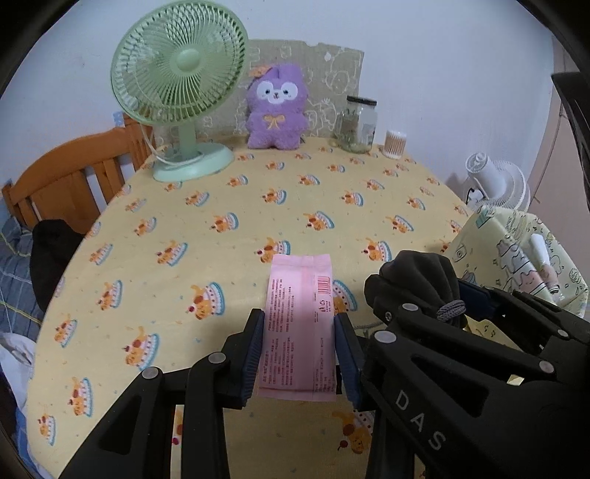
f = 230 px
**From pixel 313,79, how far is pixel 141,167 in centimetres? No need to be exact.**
Close to 48 cm.

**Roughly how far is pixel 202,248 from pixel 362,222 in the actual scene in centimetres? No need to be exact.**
Just about 20 cm.

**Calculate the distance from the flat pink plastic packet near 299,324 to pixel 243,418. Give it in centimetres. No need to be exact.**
Around 8 cm, point to point.

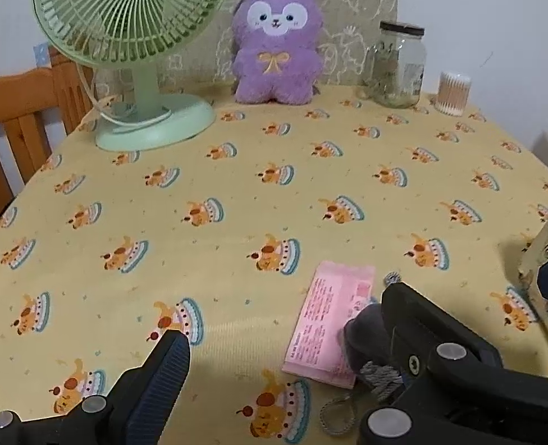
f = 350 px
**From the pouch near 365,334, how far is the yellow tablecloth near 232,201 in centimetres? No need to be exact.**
Close to 18 cm.

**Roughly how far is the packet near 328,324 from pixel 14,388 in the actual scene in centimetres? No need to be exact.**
Just about 21 cm.

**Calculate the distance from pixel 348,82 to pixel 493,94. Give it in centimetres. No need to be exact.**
Around 34 cm, point to point.

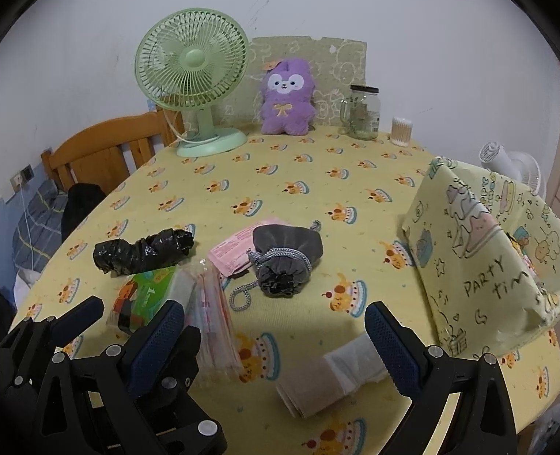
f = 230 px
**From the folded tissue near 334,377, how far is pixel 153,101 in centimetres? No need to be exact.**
Close to 47 cm.

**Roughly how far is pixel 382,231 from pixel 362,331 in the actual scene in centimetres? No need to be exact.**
Just about 13 cm.

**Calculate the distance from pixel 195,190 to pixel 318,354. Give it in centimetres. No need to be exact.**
Around 28 cm, point to point.

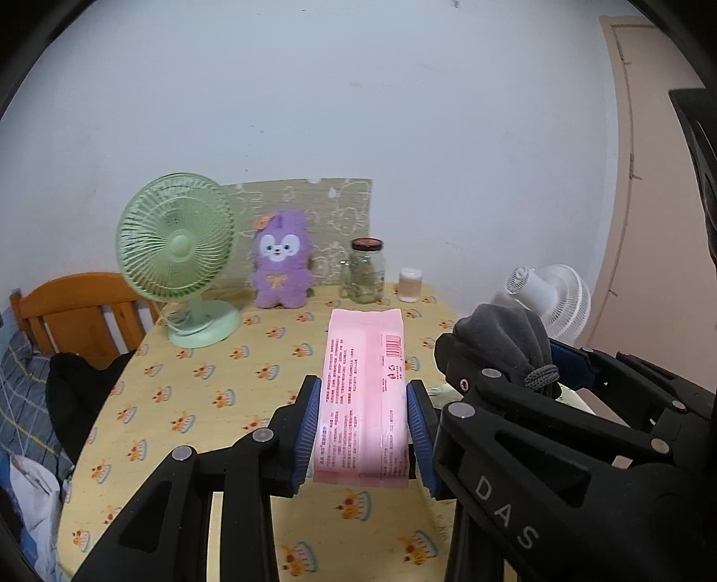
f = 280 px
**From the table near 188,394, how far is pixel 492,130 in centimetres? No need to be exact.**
Close to 94 cm.

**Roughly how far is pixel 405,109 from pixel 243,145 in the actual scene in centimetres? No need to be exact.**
Just about 40 cm.

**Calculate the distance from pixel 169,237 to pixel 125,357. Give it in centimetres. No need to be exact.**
Around 63 cm, point to point.

